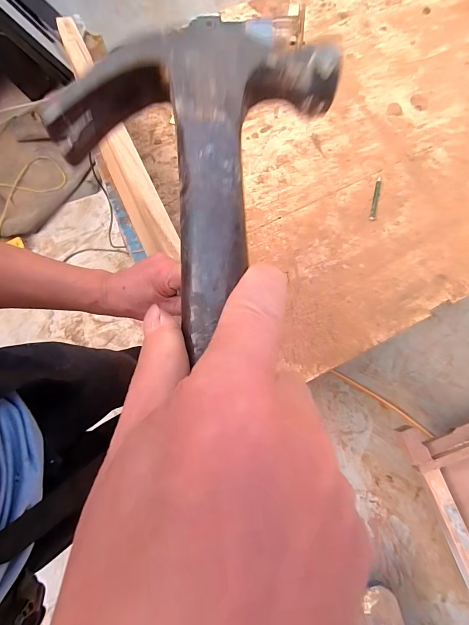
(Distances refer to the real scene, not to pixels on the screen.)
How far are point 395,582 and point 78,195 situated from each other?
189.3 cm

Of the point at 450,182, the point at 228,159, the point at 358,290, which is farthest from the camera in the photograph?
the point at 450,182

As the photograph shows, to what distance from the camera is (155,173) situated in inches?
23.27

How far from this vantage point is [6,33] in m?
1.196

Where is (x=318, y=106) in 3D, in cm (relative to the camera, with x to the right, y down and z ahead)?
(4.4, -10.6, 16.2)

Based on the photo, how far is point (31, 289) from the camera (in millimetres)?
317

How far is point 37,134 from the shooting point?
4.437 feet

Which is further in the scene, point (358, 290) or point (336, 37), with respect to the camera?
point (336, 37)

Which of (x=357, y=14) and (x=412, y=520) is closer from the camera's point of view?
(x=357, y=14)

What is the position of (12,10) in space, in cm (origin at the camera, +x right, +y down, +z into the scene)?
(-92.2, -125.4, 130.0)

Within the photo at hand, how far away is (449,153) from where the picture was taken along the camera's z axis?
59.2 centimetres

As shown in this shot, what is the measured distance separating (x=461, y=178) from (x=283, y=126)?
346 mm

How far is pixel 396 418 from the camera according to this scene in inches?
44.41

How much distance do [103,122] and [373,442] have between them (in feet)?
4.085

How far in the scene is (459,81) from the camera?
0.635 m

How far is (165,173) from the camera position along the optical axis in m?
0.586

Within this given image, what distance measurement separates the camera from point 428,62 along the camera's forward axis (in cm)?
65.4

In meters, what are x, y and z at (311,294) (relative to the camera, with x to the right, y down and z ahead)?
(0.127, -0.030, 0.519)

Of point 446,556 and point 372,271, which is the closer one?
point 372,271

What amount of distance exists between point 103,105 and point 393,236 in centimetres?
53.0

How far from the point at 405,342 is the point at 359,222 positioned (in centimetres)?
84.8

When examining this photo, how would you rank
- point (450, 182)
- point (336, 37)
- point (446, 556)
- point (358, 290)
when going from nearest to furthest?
point (358, 290) < point (450, 182) < point (336, 37) < point (446, 556)

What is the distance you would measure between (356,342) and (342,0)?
77.7 centimetres
